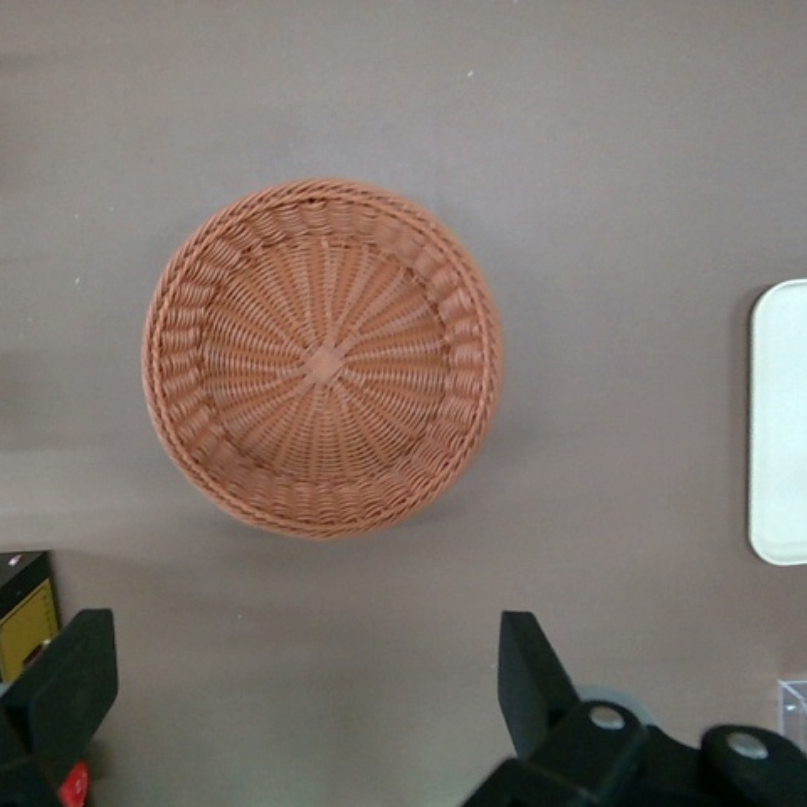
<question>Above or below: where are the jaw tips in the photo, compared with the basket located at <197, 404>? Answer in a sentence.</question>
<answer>The jaw tips appear below the basket located at <197, 404> in the photo.</answer>
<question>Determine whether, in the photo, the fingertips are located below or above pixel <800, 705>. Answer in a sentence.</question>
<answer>In the photo, the fingertips are above pixel <800, 705>.</answer>
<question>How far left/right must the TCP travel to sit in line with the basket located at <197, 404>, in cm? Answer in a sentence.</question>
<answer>The sideways correction needed to align the end effector with the basket located at <197, 404> is 12.8 cm to the left.</answer>
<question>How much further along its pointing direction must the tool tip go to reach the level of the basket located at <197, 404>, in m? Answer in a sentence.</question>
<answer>The gripper's remaining advance to be level with the basket located at <197, 404> is 0.411 m.</answer>
